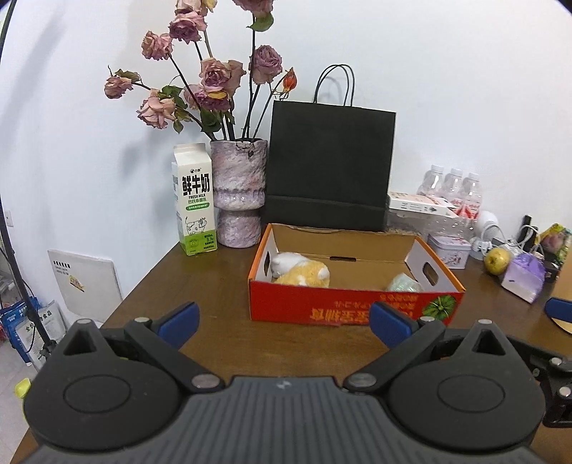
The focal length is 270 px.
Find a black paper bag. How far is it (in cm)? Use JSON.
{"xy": [331, 168], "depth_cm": 52.2}
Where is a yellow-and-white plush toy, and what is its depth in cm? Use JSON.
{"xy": [302, 271], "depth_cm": 41.0}
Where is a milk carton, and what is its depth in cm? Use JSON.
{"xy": [195, 200], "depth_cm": 52.1}
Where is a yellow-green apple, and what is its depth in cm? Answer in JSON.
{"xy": [498, 260], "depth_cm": 48.8}
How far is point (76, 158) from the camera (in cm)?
66.4
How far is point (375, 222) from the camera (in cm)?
54.6
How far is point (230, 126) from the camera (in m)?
0.500
